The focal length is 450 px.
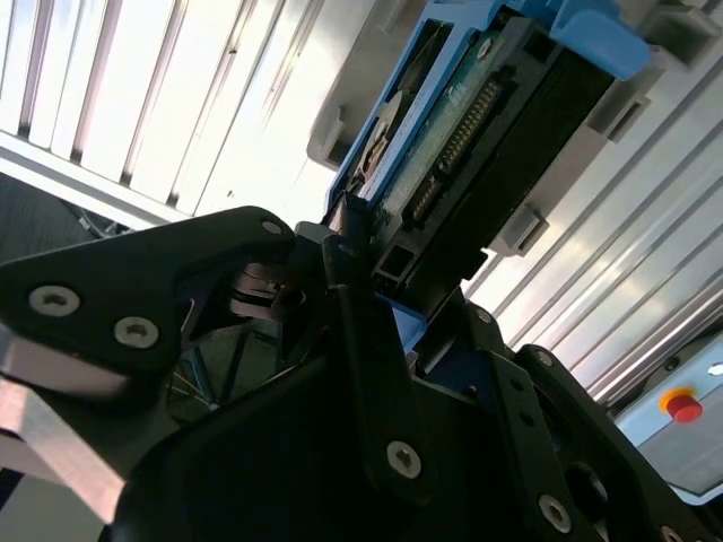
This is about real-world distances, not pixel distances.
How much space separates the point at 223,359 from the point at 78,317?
1.472 metres

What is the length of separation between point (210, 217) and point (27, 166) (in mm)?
354

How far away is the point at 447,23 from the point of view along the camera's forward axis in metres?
0.150

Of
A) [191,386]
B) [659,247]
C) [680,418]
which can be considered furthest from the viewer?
[191,386]

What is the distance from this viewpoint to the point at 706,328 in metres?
0.459

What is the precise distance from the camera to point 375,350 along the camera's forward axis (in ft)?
0.284

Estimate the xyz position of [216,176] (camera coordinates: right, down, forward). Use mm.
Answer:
(-119, -76, 370)

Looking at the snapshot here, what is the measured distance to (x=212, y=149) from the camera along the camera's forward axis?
0.358 m

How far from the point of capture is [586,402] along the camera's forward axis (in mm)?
112

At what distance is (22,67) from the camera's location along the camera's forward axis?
1.059 ft

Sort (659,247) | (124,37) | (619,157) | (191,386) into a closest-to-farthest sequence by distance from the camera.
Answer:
(124,37) → (619,157) → (659,247) → (191,386)

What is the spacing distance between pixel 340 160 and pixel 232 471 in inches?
11.05

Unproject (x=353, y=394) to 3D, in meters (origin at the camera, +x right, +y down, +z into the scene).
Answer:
(-0.001, 0.021, 0.076)

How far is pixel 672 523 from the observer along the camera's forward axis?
0.085 m

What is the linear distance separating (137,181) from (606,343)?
1.584 feet

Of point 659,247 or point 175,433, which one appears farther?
point 659,247

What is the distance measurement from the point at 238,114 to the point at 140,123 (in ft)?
0.257

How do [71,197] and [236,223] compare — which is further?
[71,197]

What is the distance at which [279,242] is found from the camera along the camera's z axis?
0.110 metres

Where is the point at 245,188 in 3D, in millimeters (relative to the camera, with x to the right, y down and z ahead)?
(-96, -67, 376)

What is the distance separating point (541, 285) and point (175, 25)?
0.378m

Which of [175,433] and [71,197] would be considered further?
[71,197]

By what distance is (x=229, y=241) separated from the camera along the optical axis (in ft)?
0.331
